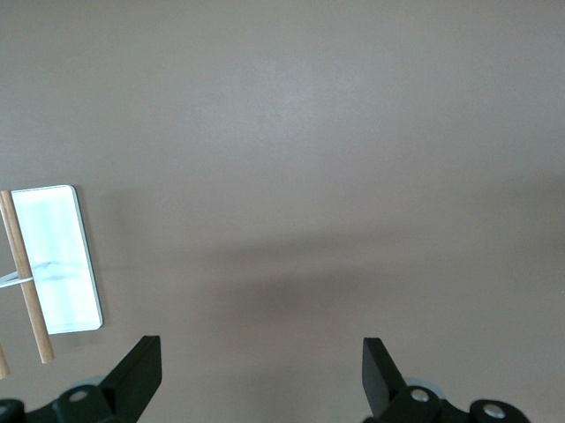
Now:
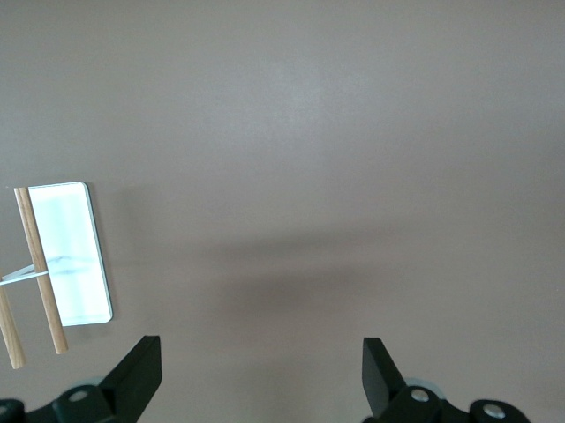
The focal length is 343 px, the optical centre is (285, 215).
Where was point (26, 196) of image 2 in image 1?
[9, 200]
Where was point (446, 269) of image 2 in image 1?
[445, 270]
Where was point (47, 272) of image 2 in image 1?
[31, 278]
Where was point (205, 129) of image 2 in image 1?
[195, 129]
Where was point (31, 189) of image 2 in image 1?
[15, 192]
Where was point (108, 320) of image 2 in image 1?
[98, 327]
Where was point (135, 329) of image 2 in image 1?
[126, 336]
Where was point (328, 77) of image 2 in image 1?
[322, 74]
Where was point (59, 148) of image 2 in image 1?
[45, 150]
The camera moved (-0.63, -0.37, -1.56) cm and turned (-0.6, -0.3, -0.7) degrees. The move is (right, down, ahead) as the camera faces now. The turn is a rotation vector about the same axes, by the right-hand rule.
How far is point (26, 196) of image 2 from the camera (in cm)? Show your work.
Same point in image 1: (9, 200)
Lens distortion: small
Corrected for the turn = (9, 200) rotated by (0.6, 0.3, 0.7) degrees = (12, 193)
Disparity in x = 12 − 26 = -14 px
Pixels from centre = 12 − 285 = -273 px
Depth = (focal length × move right − pixels from centre × move ahead) ÷ disparity = (343 × (-0.63) − (-273) × (-1.56)) ÷ (-14) = (-216.09 − 425.88) ÷ (-14) = -641.97 ÷ (-14) = 45.9 cm
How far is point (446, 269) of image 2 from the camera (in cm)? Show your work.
Same point in image 1: (445, 270)
Lens distortion: small
Corrected for the turn = (445, 270) rotated by (0.6, 0.3, 0.7) degrees = (446, 268)
Disparity in y = 268 − 269 = -1 px, too small to triangulate
Estimated depth ≈ 55.4 cm
